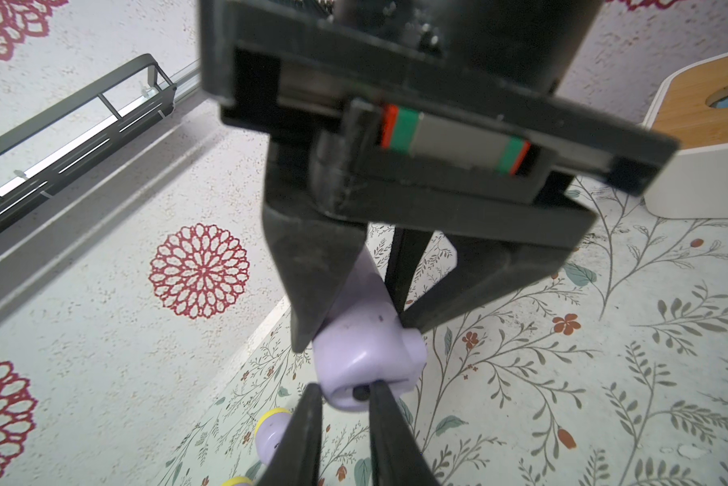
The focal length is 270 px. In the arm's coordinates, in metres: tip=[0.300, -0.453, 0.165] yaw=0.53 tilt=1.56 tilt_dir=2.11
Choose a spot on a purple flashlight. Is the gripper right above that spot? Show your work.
Purple flashlight: pixel (359, 349)
Spot straight below the gripper: (351, 394)
Gap right in the image ~ 0.014 m
Gap up in the image ~ 0.001 m
Image right, in the arm's axes = (cos(yaw), sin(yaw)) = (cos(0.53), sin(0.53)) = (0.863, 0.506)
Image up, in the arm's axes = (-sin(yaw), cos(yaw)) = (-0.506, 0.863)
Move = gap right * image right + gap up * image up = 0.014 * (0.863, 0.506) + 0.001 * (-0.506, 0.863) = (0.012, 0.008) m
Target = tip + move = (0.300, -0.453) + (0.012, 0.008) = (0.312, -0.445) m
Length of the move = sqrt(0.012**2 + 0.008**2) = 0.014 m
Lined up (within 0.02 m)? 0.014 < 0.02, so yes
